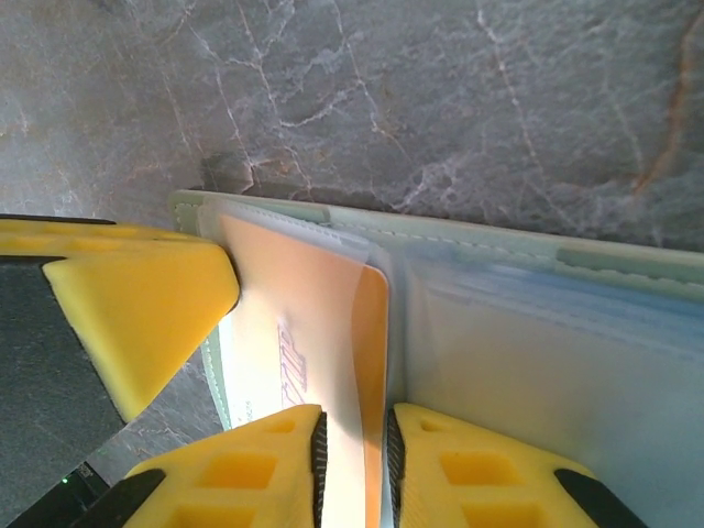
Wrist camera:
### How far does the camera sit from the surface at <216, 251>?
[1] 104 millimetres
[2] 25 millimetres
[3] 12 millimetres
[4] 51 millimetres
1

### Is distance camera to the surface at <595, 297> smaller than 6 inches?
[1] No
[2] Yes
2

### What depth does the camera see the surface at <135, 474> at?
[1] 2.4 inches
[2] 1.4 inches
1

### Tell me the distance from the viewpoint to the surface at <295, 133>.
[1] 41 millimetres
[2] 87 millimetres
2

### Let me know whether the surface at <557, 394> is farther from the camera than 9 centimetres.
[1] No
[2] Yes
1

